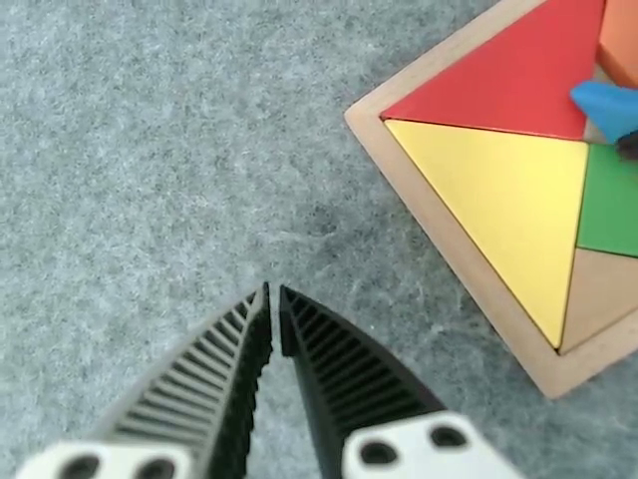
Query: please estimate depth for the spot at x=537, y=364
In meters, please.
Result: 0.146
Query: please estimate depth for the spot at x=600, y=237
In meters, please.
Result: 0.146
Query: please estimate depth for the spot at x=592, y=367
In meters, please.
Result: 0.143
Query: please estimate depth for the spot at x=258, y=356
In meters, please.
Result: 0.111
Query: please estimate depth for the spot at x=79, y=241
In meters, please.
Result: 0.197
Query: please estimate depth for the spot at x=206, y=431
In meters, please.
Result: 0.079
